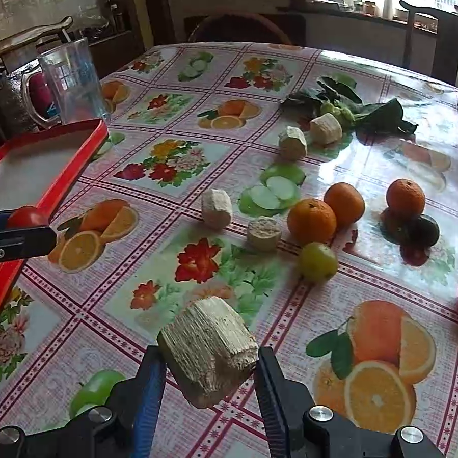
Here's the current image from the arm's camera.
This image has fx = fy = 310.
Query: I'd like the distance from the camera to the dark plum @ [422, 230]. A rough figure will do.
Result: 0.20 m
Query: Who is nearer to the camera, the tomato @ [27, 218] or the pale beige sugarcane chunk @ [208, 350]?
Result: The pale beige sugarcane chunk
Query: Would a 0.02 m slot accommodate the pale beige sugarcane chunk @ [208, 350] widthwise?
Result: No
Query: What's the grasp width for the green fruit @ [318, 261]? A rough figure will do.
Result: 0.03 m
Query: Give an estimate of the distance between the dark plum @ [422, 230] and the green fruit @ [318, 261]. A rough figure will do.
Result: 0.10 m
Query: At what distance from the camera does the green fruit @ [318, 261] appear? A rough figure will do.
Result: 0.19 m
Query: How far do you reckon the pale beige sugarcane chunk @ [208, 350] is from the tomato @ [27, 218]? A rough figure will do.
Result: 0.14 m
